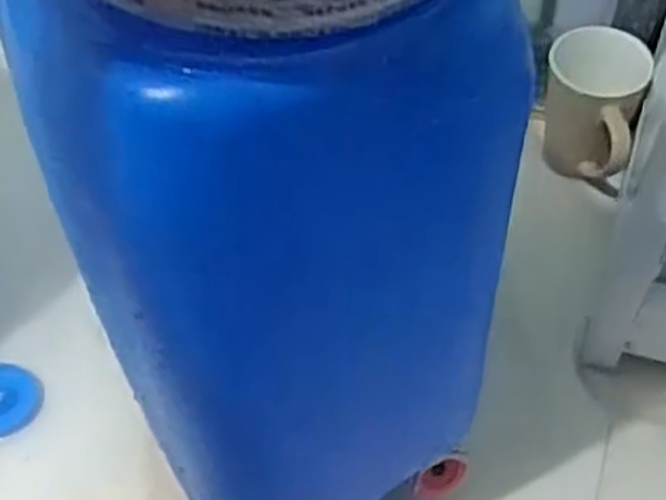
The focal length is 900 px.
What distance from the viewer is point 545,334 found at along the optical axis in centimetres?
65.0

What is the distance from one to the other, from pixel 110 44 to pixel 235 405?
0.195 metres

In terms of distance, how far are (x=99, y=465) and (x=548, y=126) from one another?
0.443m

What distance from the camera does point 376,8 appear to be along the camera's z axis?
0.831ft

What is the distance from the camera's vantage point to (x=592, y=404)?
0.615 meters

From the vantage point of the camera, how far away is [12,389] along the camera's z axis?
0.640 meters

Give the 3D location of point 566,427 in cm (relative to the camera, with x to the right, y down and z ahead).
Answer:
(16.2, 12.3, 60.6)

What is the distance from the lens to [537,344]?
644 mm

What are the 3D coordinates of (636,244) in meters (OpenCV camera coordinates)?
(0.180, -0.004, 0.527)

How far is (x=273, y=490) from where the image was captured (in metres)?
0.474

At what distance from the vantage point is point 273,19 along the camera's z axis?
0.246m

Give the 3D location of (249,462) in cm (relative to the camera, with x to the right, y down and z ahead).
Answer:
(-4.3, 11.0, 46.0)

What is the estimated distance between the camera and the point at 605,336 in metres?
0.615

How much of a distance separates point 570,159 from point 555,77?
73 millimetres

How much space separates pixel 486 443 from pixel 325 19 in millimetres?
408

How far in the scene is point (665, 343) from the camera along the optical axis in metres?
0.588
